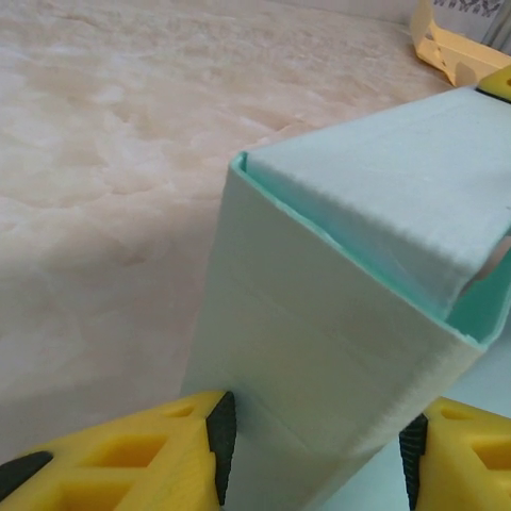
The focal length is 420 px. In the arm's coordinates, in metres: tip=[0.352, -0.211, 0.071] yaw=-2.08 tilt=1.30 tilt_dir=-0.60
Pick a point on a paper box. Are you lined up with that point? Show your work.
Paper box: pixel (332, 320)
Spot straight below the gripper: (318, 411)
Offset right in the picture ≈ -0.011 m, ignoring height (the point only appears right of the landing spot because of the viewpoint)
Offset up in the picture ≈ -0.005 m, ignoring height (the point only appears above the landing spot because of the viewpoint)
Picture right, in the arm's axes = (cos(yaw), sin(yaw)) = (cos(-2.08), sin(-2.08)) = (-0.487, -0.873)
Picture up, in the arm's axes = (-sin(yaw), cos(yaw)) = (0.873, -0.487)
Move = offset right · picture right + offset up · picture up = -0.011 · (-0.487, -0.873) + (-0.005) · (0.873, -0.487) = (0.001, 0.012) m
New position = tip + move = (0.352, -0.211) + (0.001, 0.012) = (0.353, -0.199) m
Distance to move = √(0.001² + 0.012²) = 0.012 m
Lined up (within 0.02 m)? 0.012 < 0.02, so yes
